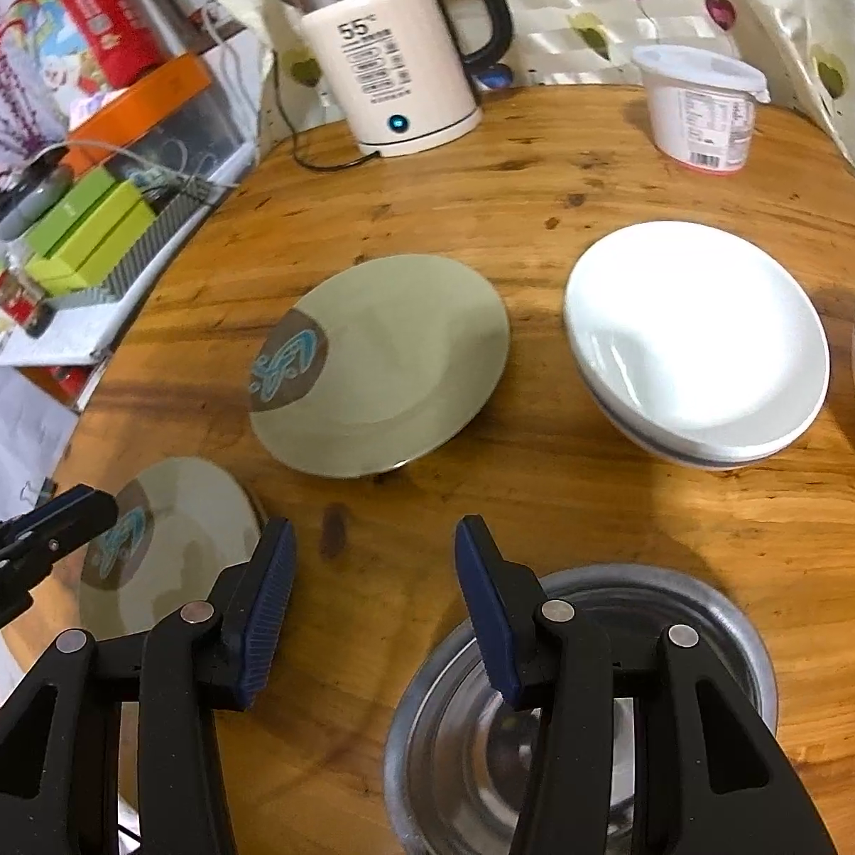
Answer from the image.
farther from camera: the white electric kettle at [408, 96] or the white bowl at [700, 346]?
The white electric kettle, by depth.
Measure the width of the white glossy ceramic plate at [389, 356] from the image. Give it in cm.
14.8 cm or so.
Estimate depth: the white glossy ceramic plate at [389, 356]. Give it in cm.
Approximately 23.8 cm.
